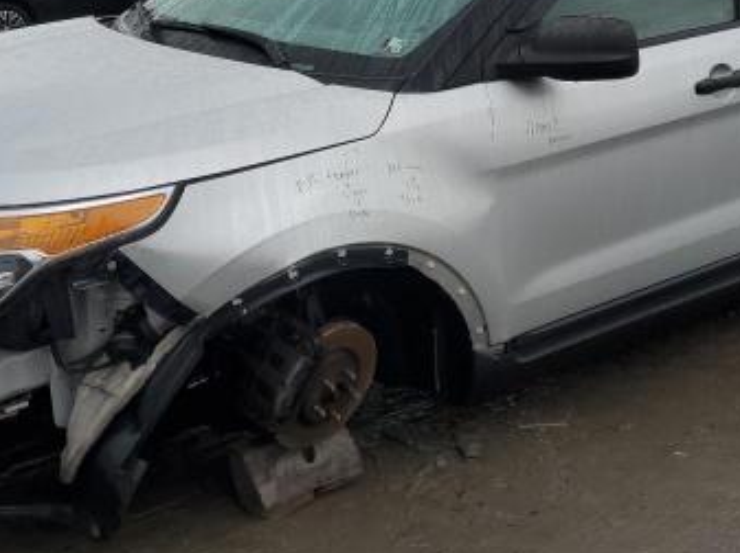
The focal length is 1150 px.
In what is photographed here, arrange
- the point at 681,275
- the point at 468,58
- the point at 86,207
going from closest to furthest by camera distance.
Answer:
the point at 86,207 → the point at 468,58 → the point at 681,275

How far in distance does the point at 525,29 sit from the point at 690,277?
1.09 m

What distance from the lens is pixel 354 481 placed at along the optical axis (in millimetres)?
3390

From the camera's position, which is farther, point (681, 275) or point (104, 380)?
point (681, 275)

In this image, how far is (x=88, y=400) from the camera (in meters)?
2.71

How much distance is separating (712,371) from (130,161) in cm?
237

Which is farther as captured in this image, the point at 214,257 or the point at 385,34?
the point at 385,34

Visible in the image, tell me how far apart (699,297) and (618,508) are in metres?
0.84

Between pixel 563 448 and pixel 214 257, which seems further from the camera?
pixel 563 448

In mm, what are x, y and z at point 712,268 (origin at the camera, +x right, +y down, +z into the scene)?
(1125, -26, 3753)

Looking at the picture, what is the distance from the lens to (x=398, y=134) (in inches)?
115

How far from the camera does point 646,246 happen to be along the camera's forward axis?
3534 millimetres

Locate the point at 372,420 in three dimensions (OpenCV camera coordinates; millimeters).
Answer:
(8, 460, 3754)

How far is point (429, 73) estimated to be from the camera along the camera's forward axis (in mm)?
3010

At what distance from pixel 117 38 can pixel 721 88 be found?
192cm

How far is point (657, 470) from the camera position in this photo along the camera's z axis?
346cm

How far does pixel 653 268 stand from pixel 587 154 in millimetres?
514

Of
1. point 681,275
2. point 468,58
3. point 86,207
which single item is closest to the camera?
point 86,207

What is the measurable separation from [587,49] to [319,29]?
795 millimetres

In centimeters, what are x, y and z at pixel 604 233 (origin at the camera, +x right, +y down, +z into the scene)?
(70, -13, 342)

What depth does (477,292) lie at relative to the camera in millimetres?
3147

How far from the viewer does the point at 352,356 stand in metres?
3.08

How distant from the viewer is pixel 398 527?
10.4 ft
